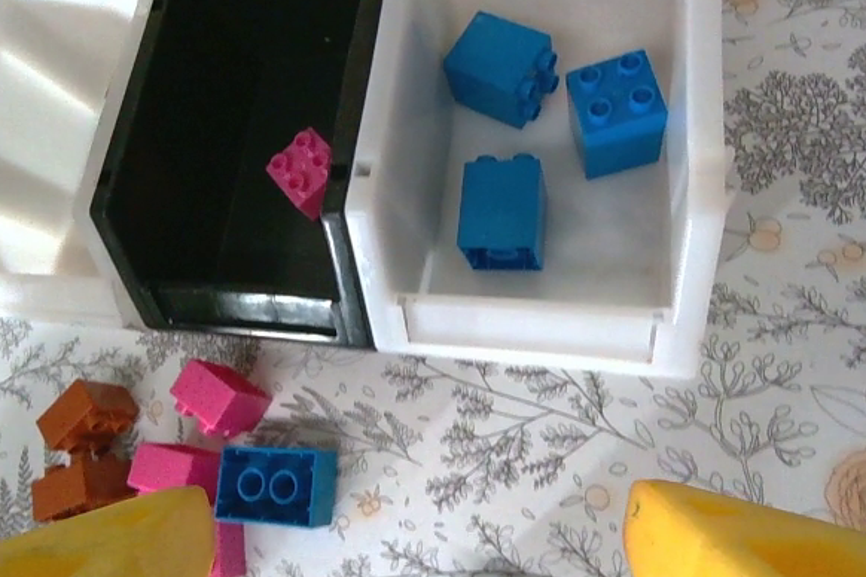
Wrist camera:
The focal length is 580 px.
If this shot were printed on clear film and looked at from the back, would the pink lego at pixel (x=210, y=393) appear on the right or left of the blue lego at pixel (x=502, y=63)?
right
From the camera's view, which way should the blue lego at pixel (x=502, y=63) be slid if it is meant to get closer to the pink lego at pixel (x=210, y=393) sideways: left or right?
left
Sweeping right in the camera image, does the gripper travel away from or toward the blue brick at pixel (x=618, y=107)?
toward
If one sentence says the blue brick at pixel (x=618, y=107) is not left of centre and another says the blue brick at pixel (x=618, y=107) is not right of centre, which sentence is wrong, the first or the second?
the second
